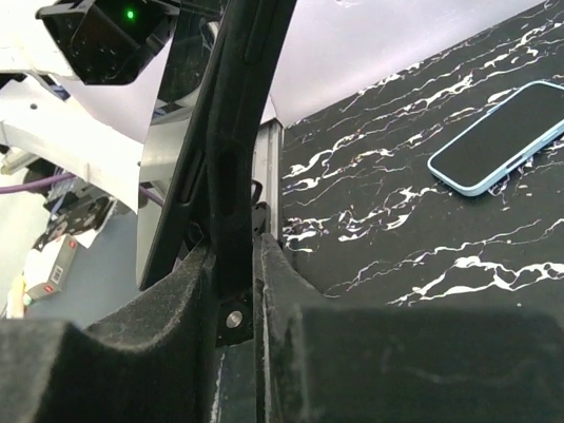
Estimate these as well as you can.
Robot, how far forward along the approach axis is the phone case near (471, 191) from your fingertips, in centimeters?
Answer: 19.1
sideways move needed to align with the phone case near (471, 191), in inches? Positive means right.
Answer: +8.3
